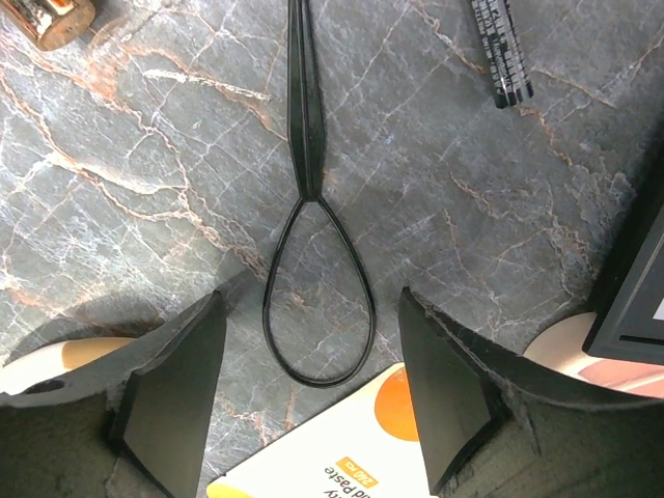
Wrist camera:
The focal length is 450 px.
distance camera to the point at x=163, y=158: 13.0 centimetres
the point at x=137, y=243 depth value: 14.1 centimetres
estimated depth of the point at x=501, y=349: 9.5 centimetres
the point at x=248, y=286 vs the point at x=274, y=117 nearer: the point at x=274, y=117
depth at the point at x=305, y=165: 13.1 centimetres
